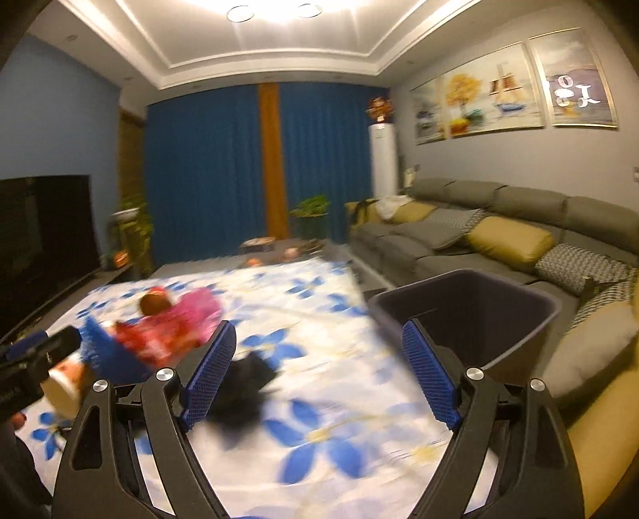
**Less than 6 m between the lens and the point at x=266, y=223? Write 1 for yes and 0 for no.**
1

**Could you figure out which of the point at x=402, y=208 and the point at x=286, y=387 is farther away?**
the point at x=402, y=208

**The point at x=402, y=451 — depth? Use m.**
0.16 m

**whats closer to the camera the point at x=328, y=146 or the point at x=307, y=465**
the point at x=307, y=465

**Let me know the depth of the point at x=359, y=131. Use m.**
3.12 m

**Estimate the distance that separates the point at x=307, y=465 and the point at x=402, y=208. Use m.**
2.57 m

